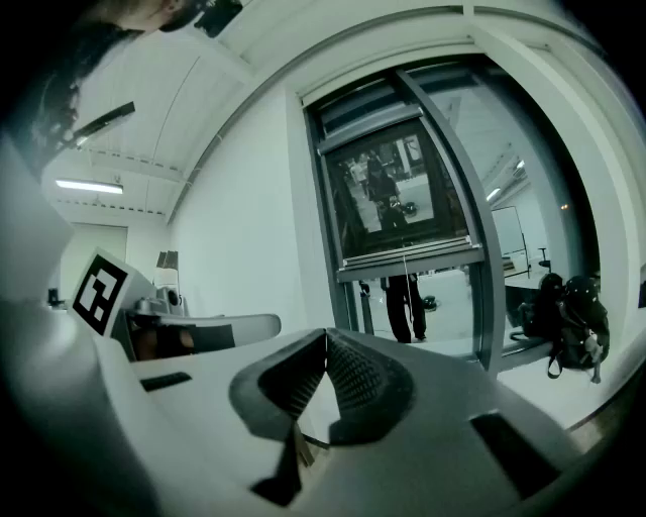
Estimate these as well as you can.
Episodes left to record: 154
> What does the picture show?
A fisheye view past a gripper's dark, textured fingers shows a white room with a large dark-framed window, reflections in the glass and a black bag near the sill.
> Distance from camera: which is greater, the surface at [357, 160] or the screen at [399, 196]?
surface at [357, 160]
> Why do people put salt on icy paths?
Salt lowers the freezing point of water, which helps the ice melt.
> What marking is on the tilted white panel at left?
A black-and-white square marker pattern
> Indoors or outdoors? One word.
Indoors
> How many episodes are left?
154 episodes
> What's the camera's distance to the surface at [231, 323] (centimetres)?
10.4
